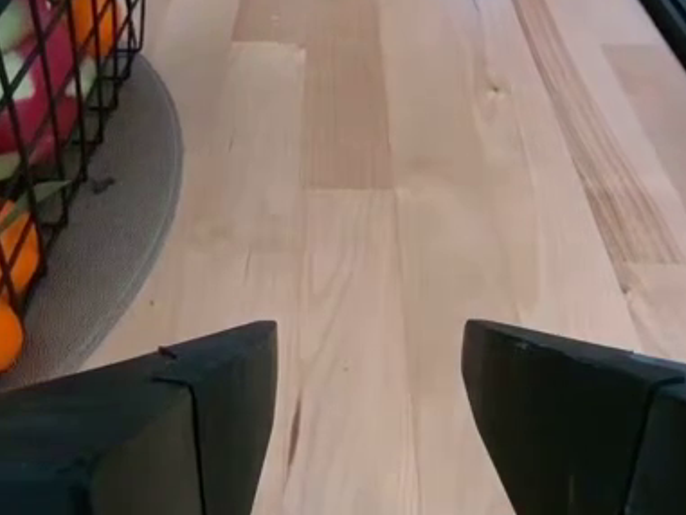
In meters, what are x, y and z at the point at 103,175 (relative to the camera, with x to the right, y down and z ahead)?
(-0.127, -0.043, 0.301)

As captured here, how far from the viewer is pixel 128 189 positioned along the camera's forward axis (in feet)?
0.97

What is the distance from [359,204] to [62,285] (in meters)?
0.15

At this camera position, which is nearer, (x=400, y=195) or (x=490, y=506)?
(x=490, y=506)

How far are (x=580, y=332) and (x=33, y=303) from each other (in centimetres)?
23.7

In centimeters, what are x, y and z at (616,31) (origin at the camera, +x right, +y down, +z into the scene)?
(20.1, -16.6, 43.5)

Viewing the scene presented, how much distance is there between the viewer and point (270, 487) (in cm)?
20.3

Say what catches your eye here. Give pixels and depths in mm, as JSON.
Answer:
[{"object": "round grey mat", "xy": [121, 197], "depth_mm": 291}]

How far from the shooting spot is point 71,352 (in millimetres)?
231

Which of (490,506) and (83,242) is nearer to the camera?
(490,506)

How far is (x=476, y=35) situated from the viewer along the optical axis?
0.42 meters

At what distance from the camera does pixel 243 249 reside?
0.27 meters

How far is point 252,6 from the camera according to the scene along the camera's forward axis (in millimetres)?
431

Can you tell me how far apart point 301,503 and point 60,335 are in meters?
0.12

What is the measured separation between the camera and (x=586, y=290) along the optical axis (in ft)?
0.89

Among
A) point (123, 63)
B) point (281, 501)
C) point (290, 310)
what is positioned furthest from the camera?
point (123, 63)

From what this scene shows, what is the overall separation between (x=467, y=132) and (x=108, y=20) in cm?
21.1

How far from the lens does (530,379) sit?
88 millimetres
